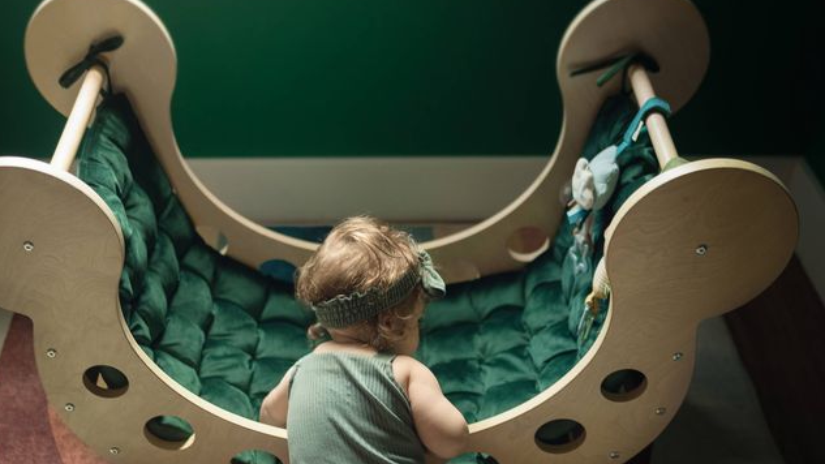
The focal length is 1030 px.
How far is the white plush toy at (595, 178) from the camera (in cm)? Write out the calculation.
Endpoints: (610, 145), (594, 211)
Actual size ≈ 10.6 cm
Apparent size = √((610 - 594)² + (211 - 145)²) = 68 px
Depth = focal length · actual size / apparent size = 1030 · 10.6 / 68 = 160.6 cm
